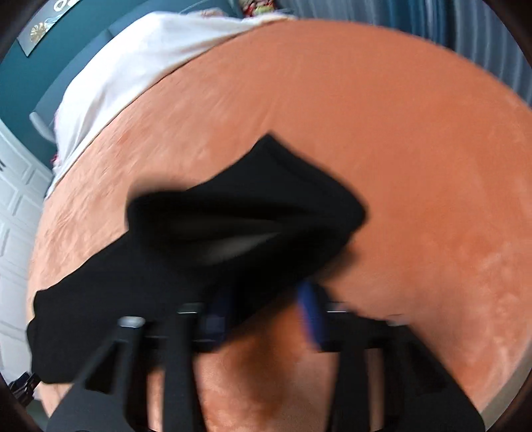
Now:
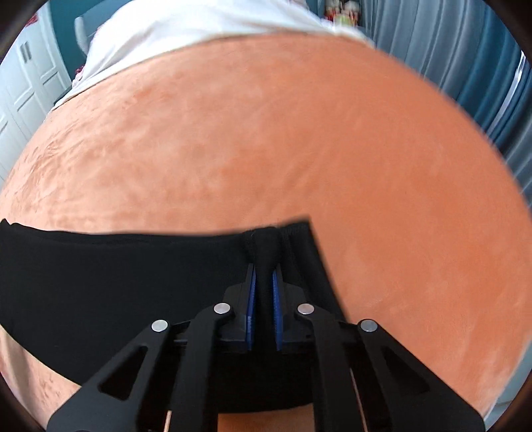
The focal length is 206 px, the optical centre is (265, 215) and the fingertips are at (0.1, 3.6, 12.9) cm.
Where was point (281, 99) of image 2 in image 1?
[233, 87]
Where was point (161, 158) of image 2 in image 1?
[159, 162]
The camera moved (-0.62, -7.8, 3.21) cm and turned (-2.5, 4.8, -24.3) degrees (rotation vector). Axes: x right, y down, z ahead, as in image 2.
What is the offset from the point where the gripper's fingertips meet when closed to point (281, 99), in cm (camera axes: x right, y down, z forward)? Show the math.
In image 1: (233, 87)
Lens distortion: too large to triangulate
Depth by eye ≈ 26.0 cm
Right of the camera ≈ 2.3 cm
Down from the camera ≈ -16.6 cm
From the fingertips = (right, down, depth) - fingertips = (2.3, -16.6, 26.0) - (0.1, 3.6, 12.9) = (2.2, -20.2, 13.1) cm
Would closing now pinch that exact spot? no
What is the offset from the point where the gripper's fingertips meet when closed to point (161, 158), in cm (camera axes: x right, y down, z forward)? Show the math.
In image 1: (159, 162)
Lens distortion: too large to triangulate
Depth by eye ≈ 20.7 cm
Right of the camera ≈ -11.9 cm
Down from the camera ≈ -6.6 cm
From the fingertips = (right, down, depth) - fingertips = (-11.9, -6.6, 20.7) - (0.1, 3.6, 12.9) = (-12.0, -10.2, 7.8) cm
Would closing now pinch that exact spot? no
